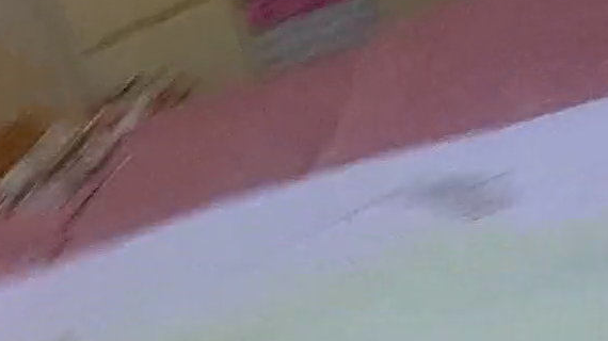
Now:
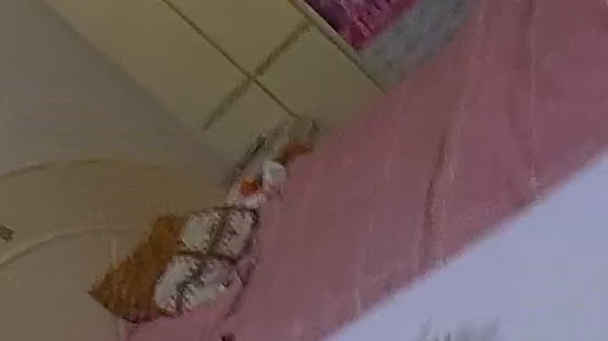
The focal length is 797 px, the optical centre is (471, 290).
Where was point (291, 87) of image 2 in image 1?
[181, 44]
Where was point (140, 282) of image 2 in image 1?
out of view
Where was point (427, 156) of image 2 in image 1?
[303, 140]
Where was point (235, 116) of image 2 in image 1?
[118, 53]
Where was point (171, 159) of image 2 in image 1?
[46, 69]
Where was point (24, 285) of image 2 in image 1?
out of view
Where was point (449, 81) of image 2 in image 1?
[340, 84]
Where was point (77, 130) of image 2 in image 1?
out of view
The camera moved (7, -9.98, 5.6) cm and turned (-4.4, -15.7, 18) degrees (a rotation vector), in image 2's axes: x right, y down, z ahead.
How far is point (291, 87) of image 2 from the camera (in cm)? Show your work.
Same point in image 1: (181, 44)
Lens distortion: too large to triangulate
Depth ~ 250.1 cm
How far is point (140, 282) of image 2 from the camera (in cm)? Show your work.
Same point in image 1: out of view, so can't triangulate
Depth ~ 182.9 cm
